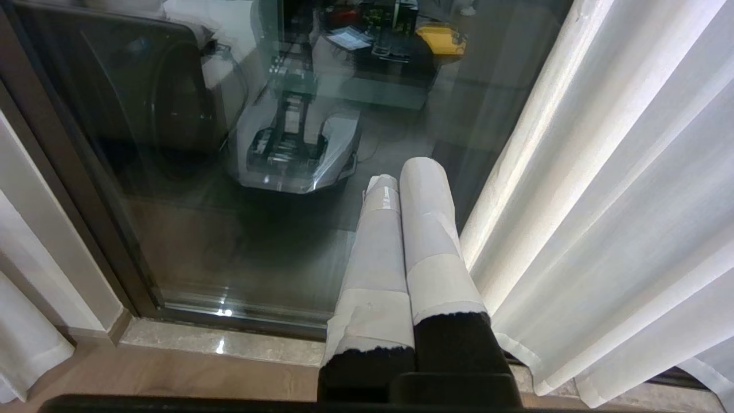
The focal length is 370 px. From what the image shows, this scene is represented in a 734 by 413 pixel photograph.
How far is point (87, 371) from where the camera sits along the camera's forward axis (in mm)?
975

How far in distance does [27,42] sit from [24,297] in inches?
26.14

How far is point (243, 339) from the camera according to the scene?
104.3 cm

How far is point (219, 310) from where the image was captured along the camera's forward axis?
108.2 centimetres

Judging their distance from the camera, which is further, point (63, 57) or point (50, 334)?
point (50, 334)

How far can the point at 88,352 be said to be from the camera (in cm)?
100.8

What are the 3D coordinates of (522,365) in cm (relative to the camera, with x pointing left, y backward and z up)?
(-45.0, -108.8, -46.6)

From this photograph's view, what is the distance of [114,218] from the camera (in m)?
0.863

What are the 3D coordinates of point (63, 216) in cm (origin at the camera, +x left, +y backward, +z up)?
(72.9, -85.9, -1.9)

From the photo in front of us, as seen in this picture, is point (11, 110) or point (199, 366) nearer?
point (11, 110)

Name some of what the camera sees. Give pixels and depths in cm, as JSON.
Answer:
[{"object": "pale stone sill", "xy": [229, 343], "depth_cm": 103.3}]

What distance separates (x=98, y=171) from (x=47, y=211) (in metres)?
0.176

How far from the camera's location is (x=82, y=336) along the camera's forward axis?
3.482 ft

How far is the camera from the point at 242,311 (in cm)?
107.6

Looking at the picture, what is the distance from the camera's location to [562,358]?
965 mm

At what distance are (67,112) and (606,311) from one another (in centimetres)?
116.8

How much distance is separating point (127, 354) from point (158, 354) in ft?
0.288
